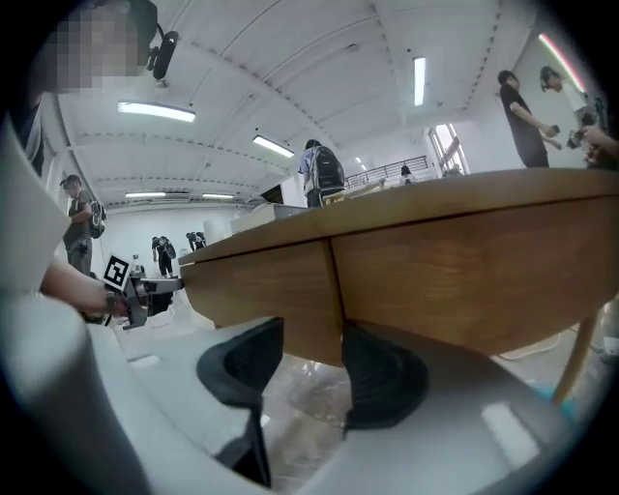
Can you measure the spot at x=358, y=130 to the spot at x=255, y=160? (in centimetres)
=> 298.4 centimetres.
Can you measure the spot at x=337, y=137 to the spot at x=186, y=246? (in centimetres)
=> 607.8 centimetres.
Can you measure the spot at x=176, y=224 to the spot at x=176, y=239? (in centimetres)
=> 52.0 centimetres.
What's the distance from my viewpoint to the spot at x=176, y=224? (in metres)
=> 4.057 metres.
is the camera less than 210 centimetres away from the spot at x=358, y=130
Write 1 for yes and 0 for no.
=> 0
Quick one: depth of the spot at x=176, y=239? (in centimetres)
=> 404.0 centimetres.
